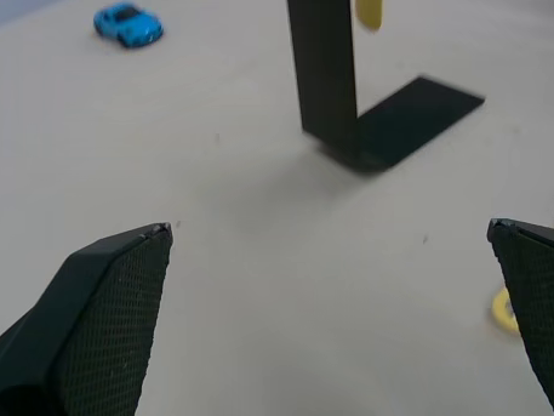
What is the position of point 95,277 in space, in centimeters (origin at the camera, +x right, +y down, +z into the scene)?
(-2.7, 1.0, 7.1)

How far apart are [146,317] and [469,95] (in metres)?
0.305

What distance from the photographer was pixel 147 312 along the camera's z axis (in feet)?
0.291

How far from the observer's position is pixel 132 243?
0.276 feet

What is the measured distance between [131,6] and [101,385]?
21.15 inches

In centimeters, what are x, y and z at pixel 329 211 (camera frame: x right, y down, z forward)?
(3.0, 0.2, 27.5)

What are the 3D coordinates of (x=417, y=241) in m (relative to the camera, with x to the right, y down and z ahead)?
(0.073, 0.018, 0.246)

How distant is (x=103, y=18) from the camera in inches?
20.65

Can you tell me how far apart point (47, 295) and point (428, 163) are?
0.841ft

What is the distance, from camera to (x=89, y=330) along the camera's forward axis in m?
0.066

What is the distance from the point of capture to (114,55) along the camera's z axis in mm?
522

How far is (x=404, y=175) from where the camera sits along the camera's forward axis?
285 millimetres

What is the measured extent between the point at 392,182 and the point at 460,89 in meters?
0.114

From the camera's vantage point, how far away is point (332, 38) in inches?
8.98

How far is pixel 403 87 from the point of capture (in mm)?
350

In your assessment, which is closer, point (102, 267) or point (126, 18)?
point (102, 267)

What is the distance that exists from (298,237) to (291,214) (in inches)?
0.79

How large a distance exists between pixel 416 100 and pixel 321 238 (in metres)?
0.143

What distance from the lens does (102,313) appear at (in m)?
0.070
